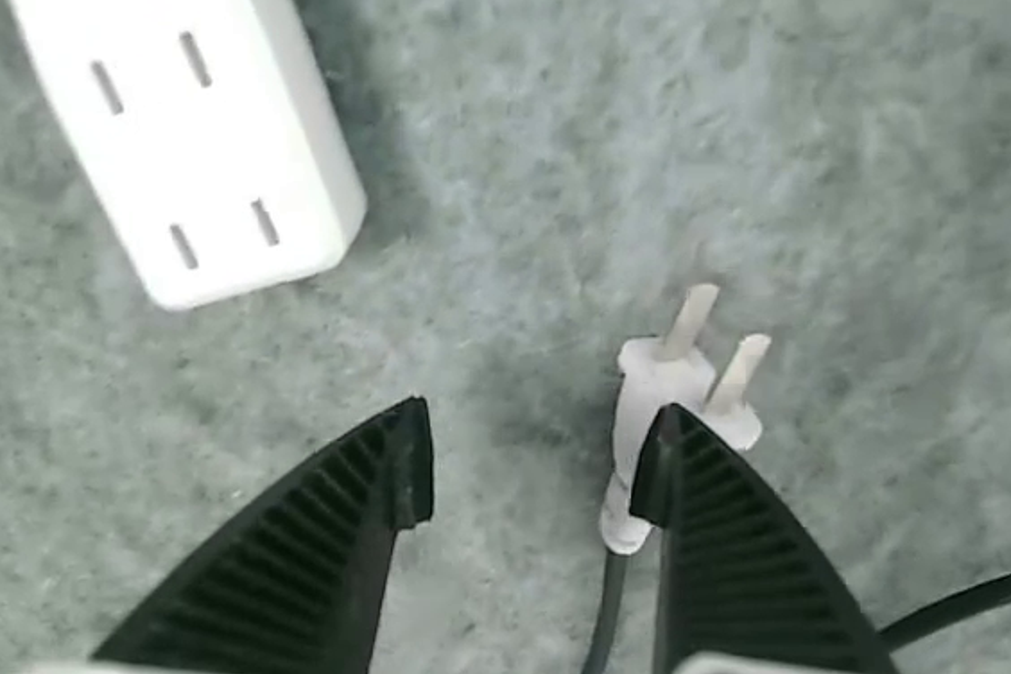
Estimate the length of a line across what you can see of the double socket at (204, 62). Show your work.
Real span ≈ 3.3 cm
Edges: (59, 122), (301, 23)
Span in pixels = sqrt((301 - 59)^2 + (122 - 23)^2) = 261 px
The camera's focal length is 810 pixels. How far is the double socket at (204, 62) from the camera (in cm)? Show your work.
Depth = focal length * real span / span in pixels = 810 * 3.3 / 261 = 10.2 cm
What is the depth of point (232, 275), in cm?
11.0
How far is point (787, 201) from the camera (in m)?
0.126
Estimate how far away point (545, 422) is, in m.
0.144
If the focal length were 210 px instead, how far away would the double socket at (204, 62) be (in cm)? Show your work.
Depth = focal length * real span / span in pixels = 210 * 3.3 / 261 = 2.7 cm
